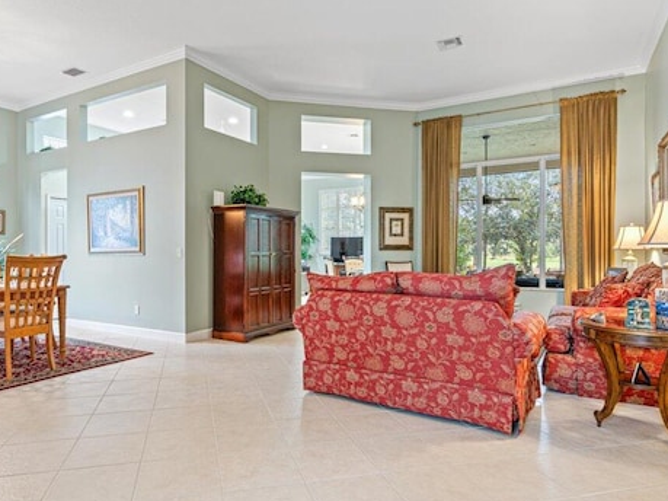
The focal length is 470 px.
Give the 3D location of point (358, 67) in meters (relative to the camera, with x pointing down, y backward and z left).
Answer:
(-2.30, -5.98, -0.29)

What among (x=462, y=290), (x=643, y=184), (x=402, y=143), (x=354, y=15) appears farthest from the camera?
(x=402, y=143)

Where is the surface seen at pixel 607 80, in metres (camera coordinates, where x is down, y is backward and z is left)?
(-2.14, -6.29, -3.43)

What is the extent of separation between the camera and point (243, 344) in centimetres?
532

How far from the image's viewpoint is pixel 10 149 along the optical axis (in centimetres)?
680

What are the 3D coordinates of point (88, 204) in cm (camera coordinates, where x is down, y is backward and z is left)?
(-62, -608, 335)

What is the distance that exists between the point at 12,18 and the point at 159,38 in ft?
4.57

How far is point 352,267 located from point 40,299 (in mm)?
5373

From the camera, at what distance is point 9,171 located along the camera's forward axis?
6.77 m

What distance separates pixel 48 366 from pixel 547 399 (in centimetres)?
418

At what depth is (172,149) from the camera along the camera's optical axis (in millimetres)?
5423

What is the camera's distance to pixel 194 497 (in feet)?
6.46

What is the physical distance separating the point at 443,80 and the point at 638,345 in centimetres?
469

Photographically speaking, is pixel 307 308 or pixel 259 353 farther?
pixel 259 353

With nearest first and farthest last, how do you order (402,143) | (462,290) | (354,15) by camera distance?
1. (462,290)
2. (354,15)
3. (402,143)

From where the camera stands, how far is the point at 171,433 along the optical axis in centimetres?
268

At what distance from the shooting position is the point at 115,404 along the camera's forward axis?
3.16 meters

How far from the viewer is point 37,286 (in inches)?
151

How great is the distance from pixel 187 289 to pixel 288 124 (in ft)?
9.95

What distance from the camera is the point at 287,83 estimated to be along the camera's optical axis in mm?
6465

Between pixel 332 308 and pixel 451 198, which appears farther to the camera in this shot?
pixel 451 198

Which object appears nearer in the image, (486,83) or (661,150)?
(661,150)

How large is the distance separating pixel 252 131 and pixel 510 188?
3967 millimetres
